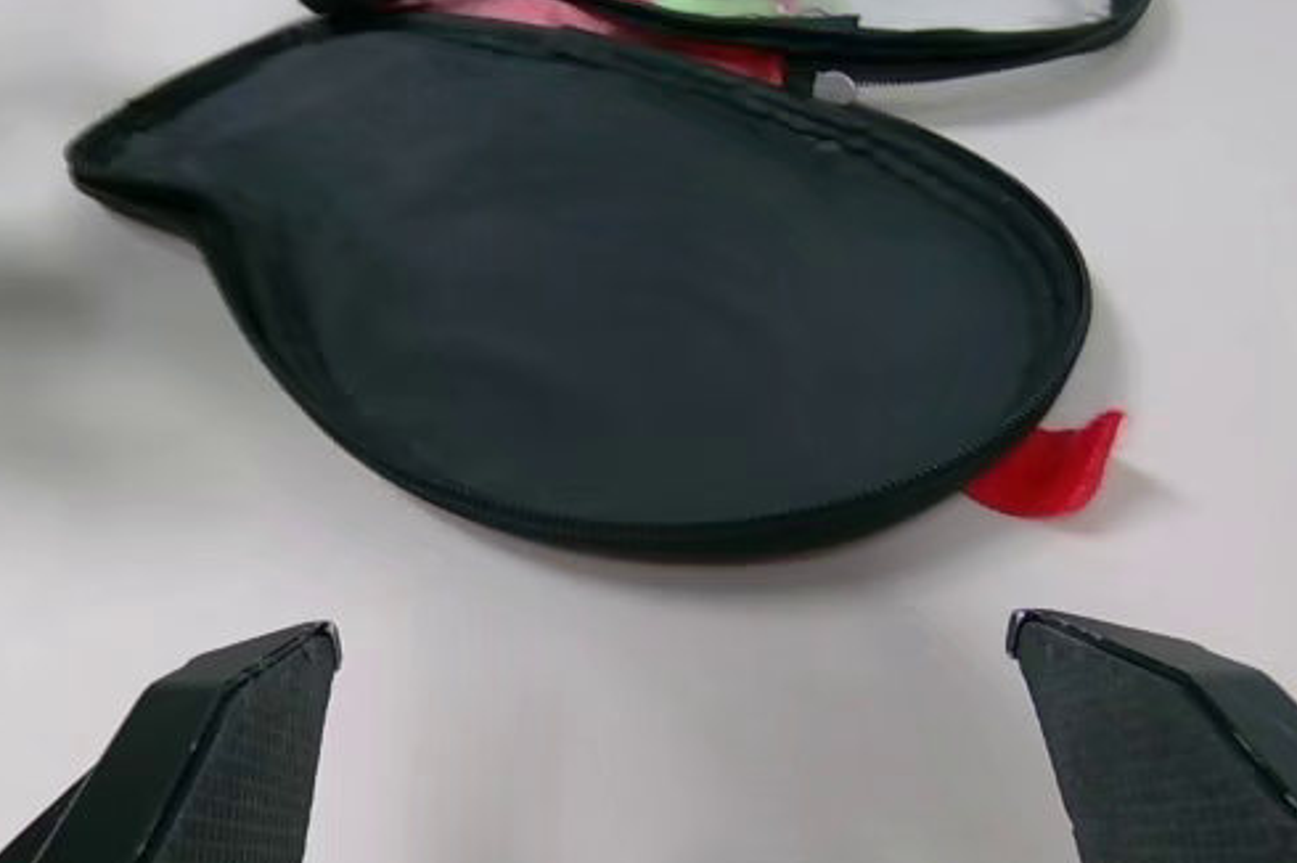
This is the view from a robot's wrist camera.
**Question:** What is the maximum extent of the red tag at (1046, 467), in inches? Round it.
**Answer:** approximately 1 inch

